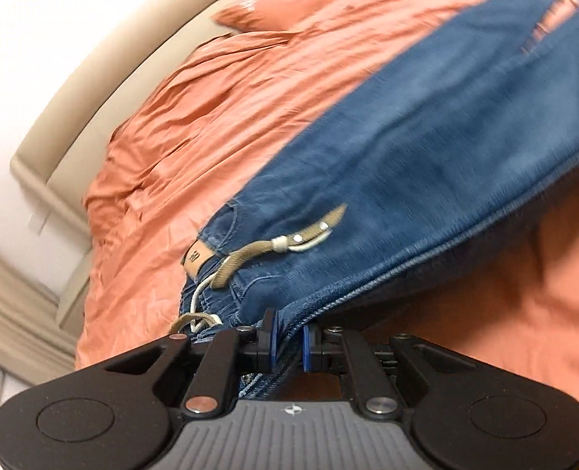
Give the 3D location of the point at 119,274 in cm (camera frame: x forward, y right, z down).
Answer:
(59.5, -36.8, 8.3)

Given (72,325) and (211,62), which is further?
(72,325)

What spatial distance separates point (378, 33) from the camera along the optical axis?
1.936 feet

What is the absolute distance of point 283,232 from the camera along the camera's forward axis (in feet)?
1.195

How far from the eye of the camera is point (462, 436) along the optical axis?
4.5 cm

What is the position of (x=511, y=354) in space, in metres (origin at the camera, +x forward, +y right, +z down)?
(0.153, 0.145, 0.077)

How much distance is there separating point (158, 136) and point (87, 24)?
0.860 metres

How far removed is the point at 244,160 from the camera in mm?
567

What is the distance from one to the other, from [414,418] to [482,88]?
0.372 metres

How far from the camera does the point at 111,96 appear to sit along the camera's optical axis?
44.42 inches

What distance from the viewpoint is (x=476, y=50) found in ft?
1.198

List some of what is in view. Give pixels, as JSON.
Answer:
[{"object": "jeans", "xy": [435, 166]}]

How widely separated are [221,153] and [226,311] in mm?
420

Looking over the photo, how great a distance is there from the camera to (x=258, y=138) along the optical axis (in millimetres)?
589

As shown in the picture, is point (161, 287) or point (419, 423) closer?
point (419, 423)

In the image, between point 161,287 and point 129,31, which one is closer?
point 161,287

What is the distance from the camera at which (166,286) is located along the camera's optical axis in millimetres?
467

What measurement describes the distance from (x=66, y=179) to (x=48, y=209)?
0.263 m
